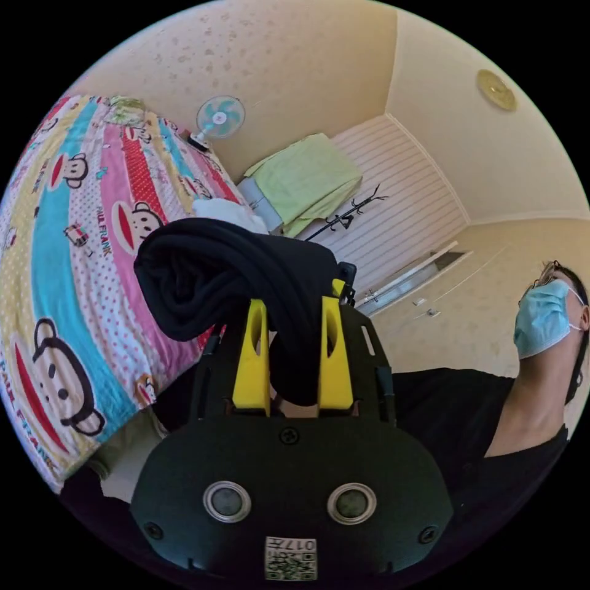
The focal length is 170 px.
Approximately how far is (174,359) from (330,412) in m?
0.35

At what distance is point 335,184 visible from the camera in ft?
5.04

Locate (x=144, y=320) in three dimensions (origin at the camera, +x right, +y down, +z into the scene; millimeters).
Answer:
(-294, 34, 252)

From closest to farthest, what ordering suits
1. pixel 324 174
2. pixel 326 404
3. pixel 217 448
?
pixel 217 448, pixel 326 404, pixel 324 174

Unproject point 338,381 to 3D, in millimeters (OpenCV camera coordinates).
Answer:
(18, 34, 69)

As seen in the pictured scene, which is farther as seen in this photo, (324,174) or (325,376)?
(324,174)

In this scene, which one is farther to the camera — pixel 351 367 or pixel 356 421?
pixel 351 367

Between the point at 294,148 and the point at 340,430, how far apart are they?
222.3 cm

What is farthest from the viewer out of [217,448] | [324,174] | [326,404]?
[324,174]

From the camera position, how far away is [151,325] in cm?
26.1

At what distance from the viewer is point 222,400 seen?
6.1 cm

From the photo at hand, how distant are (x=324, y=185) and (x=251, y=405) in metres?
1.97

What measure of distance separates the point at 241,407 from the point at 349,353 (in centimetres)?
5.5

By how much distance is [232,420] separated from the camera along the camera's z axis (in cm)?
4.9

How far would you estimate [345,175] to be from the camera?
58.69 inches

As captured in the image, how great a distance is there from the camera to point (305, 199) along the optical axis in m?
1.61

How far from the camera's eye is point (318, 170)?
1.51 m

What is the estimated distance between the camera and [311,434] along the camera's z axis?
0.05 m

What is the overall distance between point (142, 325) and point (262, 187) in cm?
188.4

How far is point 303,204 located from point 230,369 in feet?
6.16

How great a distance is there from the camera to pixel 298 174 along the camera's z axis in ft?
5.05

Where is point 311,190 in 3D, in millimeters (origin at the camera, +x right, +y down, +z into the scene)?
(134, -1153, 1581)
